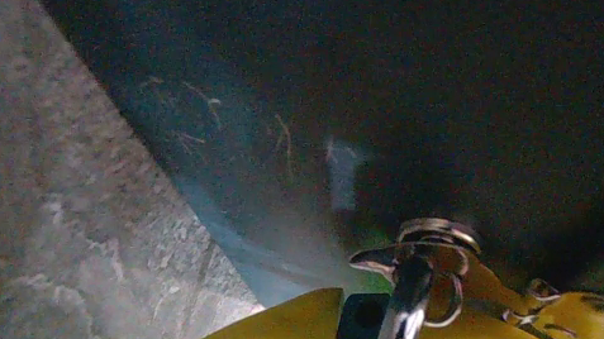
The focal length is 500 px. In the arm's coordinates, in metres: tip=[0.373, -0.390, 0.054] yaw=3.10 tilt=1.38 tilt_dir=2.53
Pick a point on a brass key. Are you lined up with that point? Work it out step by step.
Brass key: pixel (576, 315)
Spot straight below the gripper: (199, 278)
Offset right in the picture ≈ 0.002 m
Offset up in the picture ≈ 0.024 m (measured parallel to the ground, though from here the point appears below the landing spot)
Picture right, in the arm's axes = (cos(yaw), sin(yaw)) = (cos(3.10), sin(3.10)) = (-0.999, 0.042)
Picture up, in the arm's axes = (-sin(yaw), cos(yaw)) = (-0.042, -0.999)
Move = offset right × picture right + offset up × picture up = 0.002 × (-0.999, 0.042) + 0.024 × (-0.042, -0.999) = (-0.003, -0.024) m
New position = tip + move = (0.373, -0.390) + (-0.003, -0.024) = (0.370, -0.414) m
Length of the move = √((-0.003)² + (-0.024)²) = 0.024 m
Lined up (within 0.02 m)? 0.024 ≥ 0.02, so no
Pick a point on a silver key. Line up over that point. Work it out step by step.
Silver key: pixel (399, 315)
Spot straight below the gripper: (199, 278)
Offset right in the picture ≈ -0.005 m (measured parallel to the ground, though from here the point appears right of the landing spot)
Offset up in the picture ≈ 0.035 m (measured parallel to the ground, though from here the point appears below the landing spot)
Picture right, in the arm's axes = (cos(yaw), sin(yaw)) = (cos(3.10), sin(3.10)) = (-0.999, 0.042)
Picture up, in the arm's axes = (-sin(yaw), cos(yaw)) = (-0.042, -0.999)
Move = offset right × picture right + offset up × picture up = -0.005 × (-0.999, 0.042) + 0.035 × (-0.042, -0.999) = (0.004, -0.035) m
New position = tip + move = (0.373, -0.390) + (0.004, -0.035) = (0.377, -0.425) m
Length of the move = √(0.004² + (-0.035)²) = 0.035 m
Lined up already (within 0.02 m)? 0.035 ≥ 0.02, so no
